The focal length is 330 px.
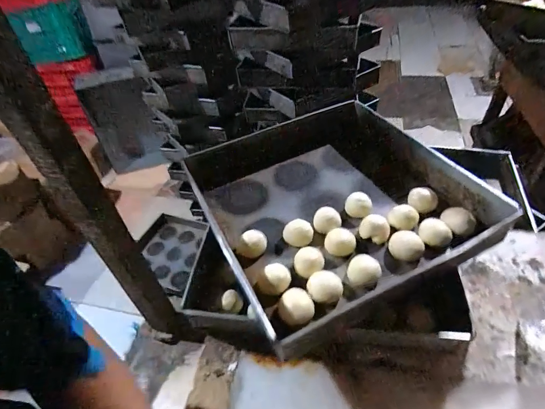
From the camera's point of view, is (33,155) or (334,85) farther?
(334,85)

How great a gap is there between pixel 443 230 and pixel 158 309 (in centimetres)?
133.7

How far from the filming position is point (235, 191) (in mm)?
668

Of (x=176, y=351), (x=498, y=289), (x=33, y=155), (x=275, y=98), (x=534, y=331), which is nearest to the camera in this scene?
(x=534, y=331)

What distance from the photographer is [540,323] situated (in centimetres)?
50.9

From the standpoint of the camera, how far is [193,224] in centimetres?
190.2

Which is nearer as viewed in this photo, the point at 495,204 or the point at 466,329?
the point at 466,329

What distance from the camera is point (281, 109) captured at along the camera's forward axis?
1221 mm

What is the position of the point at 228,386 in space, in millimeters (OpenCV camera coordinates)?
(-64, 265, 482)

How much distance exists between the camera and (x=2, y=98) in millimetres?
734

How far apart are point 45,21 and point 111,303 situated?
134.5cm

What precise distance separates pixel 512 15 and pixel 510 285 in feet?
4.373

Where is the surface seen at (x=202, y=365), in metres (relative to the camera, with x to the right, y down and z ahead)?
(-0.107, 0.246, 0.507)

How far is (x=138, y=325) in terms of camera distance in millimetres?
1554

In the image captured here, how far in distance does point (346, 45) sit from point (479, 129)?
1.328m

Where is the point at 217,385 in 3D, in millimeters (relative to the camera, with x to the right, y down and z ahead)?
(-81, 264, 484)

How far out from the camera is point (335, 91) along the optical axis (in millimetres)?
1300

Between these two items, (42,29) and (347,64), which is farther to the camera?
(347,64)

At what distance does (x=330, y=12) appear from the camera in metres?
1.020

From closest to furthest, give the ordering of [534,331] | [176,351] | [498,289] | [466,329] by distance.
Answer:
1. [466,329]
2. [534,331]
3. [498,289]
4. [176,351]

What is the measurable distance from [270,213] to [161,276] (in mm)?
1198

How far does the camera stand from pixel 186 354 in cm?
147.5

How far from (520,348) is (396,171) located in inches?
13.87
